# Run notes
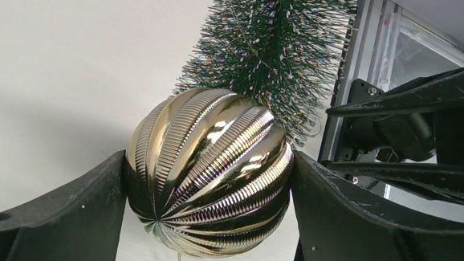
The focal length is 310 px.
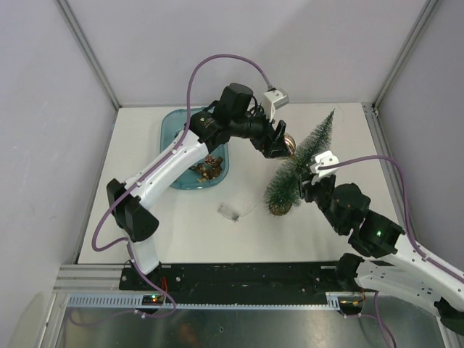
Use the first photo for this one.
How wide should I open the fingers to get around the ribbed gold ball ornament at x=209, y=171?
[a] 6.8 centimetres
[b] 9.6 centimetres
a
